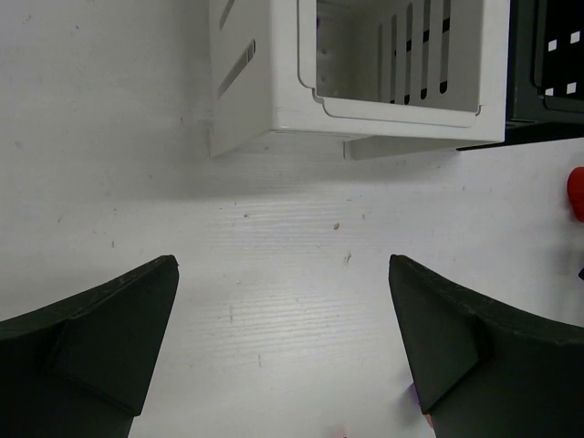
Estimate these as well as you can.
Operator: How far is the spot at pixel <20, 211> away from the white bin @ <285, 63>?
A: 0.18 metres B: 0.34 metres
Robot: A: 0.18 metres
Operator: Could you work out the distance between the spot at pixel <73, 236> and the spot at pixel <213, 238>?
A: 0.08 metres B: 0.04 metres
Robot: A: 0.08 metres
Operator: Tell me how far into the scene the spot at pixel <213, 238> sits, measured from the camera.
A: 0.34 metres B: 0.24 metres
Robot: B: 0.24 metres
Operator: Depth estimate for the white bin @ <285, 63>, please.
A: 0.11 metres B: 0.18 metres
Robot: A: 0.11 metres
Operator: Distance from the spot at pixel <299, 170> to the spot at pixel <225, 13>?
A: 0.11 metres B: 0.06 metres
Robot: A: 0.11 metres
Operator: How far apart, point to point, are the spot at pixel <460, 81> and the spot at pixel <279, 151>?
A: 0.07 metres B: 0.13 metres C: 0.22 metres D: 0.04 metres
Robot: B: 0.13 metres
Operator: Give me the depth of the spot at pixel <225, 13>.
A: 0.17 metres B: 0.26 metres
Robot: A: 0.17 metres
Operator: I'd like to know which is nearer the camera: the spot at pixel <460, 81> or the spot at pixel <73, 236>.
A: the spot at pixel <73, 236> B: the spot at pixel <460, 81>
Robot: B: the spot at pixel <460, 81>
